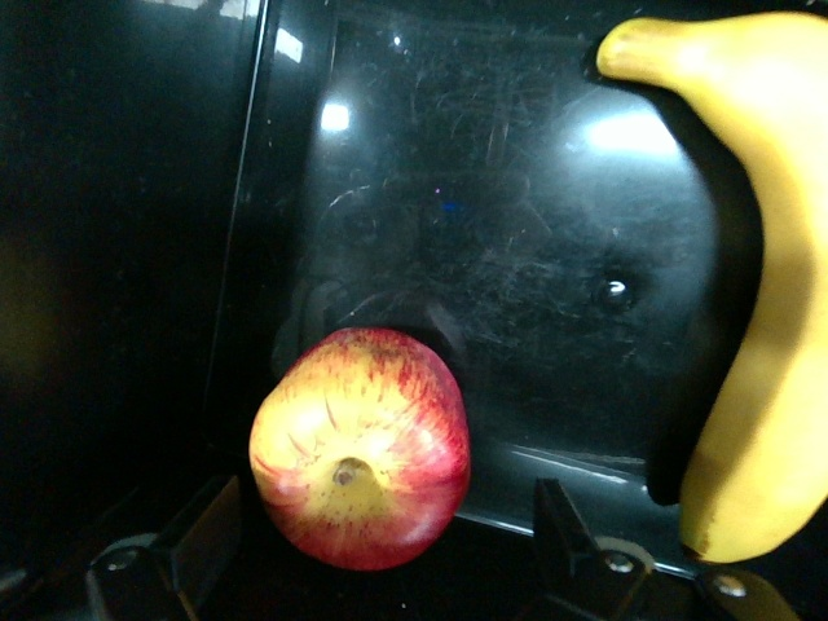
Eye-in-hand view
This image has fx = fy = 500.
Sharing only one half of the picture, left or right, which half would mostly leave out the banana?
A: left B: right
A
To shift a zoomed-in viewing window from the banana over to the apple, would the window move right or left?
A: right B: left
B
